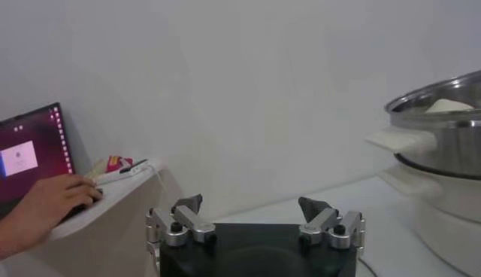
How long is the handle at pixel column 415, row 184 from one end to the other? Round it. I'd put the handle at pixel column 415, row 184 at 3 in.
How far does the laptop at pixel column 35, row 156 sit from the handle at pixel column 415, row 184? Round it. Looks like 35 in.
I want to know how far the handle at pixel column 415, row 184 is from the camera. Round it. Approximately 12 in.
